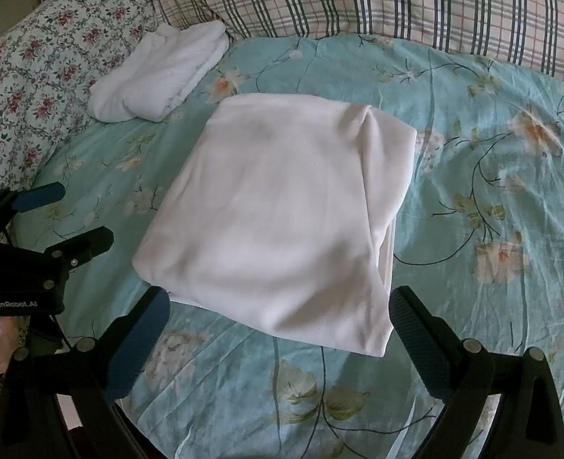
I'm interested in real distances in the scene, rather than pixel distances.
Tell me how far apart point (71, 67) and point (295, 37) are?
0.554 m

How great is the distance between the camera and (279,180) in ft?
0.862

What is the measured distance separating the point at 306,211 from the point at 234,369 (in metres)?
0.159

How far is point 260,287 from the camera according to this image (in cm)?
22.4

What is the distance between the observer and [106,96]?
53.6 cm

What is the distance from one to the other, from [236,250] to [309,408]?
0.152 m

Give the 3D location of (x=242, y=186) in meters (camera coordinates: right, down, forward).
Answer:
(-0.039, -0.042, 0.265)

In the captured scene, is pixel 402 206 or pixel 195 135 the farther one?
pixel 195 135

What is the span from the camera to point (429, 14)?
32.8cm

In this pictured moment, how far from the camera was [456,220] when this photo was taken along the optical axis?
25.0 cm

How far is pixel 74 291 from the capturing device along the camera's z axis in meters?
0.301

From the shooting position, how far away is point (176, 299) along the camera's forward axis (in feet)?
0.871

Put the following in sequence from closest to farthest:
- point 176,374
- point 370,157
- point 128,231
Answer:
point 176,374, point 370,157, point 128,231

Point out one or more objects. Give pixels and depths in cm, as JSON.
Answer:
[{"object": "garment", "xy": [282, 204], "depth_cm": 25.3}, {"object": "teal floral quilt", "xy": [500, 142], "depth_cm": 28.1}]

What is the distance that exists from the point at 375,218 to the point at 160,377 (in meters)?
0.257

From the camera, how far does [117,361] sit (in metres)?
0.065

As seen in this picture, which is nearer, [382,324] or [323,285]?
[382,324]

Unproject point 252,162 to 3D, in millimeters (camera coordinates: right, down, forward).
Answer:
(-31, -70, 277)
